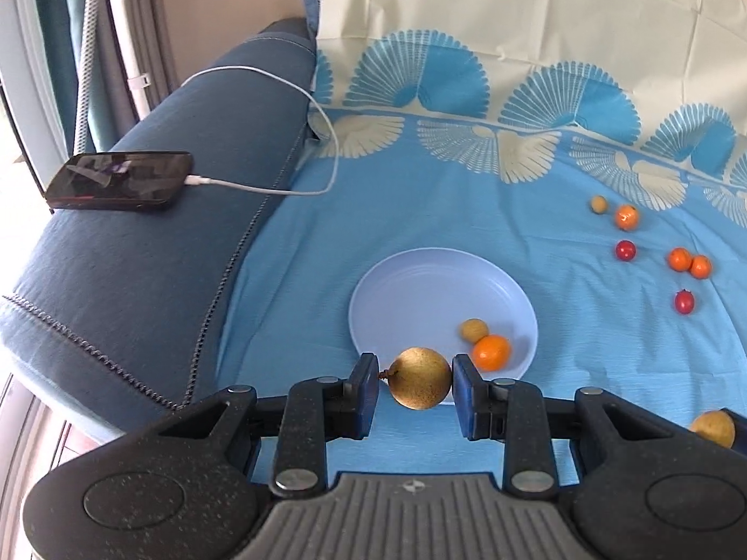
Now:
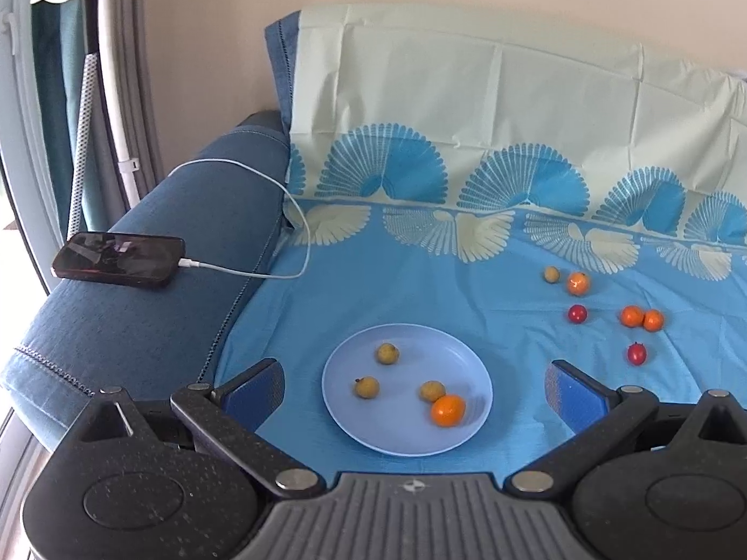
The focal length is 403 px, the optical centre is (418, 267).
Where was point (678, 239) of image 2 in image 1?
[725, 184]
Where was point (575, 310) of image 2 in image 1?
[624, 247]
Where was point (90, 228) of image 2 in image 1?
[98, 150]
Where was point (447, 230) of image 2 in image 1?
[487, 147]
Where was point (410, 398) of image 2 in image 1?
[449, 336]
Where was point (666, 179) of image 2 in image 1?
[719, 119]
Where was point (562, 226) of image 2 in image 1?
[609, 154]
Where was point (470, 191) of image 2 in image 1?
[513, 108]
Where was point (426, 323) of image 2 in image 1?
[464, 249]
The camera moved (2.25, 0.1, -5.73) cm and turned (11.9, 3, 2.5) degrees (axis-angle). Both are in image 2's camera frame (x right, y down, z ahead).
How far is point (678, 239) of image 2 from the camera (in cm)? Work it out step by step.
In image 1: (725, 184)
Lens distortion: too large to triangulate
Estimated depth ≈ 81.2 cm
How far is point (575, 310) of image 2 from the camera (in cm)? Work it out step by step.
In image 1: (624, 247)
Lens distortion: too large to triangulate
Estimated depth ≈ 57.9 cm
